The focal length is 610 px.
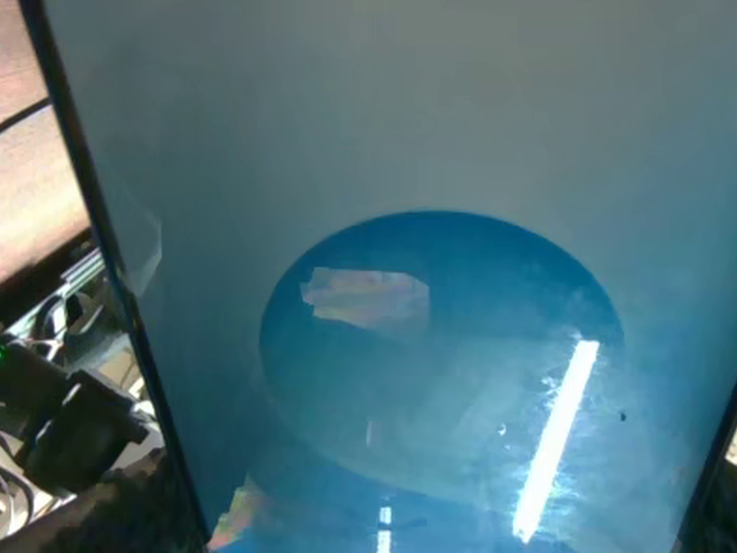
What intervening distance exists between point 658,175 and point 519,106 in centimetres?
1.7

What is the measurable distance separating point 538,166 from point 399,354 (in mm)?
29

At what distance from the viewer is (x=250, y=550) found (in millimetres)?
96

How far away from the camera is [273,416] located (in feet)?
0.277

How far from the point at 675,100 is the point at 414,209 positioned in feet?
0.095

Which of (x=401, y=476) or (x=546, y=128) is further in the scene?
(x=401, y=476)

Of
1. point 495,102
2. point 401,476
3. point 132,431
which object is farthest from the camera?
point 132,431

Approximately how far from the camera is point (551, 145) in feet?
0.198

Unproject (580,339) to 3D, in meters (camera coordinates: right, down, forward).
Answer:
(0.026, 0.008, 0.071)

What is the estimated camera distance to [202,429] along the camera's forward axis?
0.087 metres

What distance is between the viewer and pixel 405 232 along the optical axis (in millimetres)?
68

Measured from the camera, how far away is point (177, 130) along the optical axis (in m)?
0.065

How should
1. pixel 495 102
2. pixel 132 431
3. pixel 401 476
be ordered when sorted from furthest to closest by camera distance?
pixel 132 431
pixel 401 476
pixel 495 102

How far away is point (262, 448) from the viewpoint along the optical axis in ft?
0.288

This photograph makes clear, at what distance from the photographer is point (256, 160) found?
0.217 feet

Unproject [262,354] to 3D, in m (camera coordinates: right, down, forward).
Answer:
(-0.013, 0.010, 0.079)

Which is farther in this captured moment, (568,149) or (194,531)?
(194,531)

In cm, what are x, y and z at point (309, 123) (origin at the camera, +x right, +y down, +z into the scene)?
(-0.6, -1.6, 6.3)

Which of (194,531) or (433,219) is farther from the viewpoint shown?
(194,531)

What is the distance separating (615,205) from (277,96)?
1.45 inches

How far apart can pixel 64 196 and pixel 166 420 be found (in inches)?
20.45

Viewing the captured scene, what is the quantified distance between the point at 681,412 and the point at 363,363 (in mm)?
42

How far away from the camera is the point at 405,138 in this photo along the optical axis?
0.062 metres
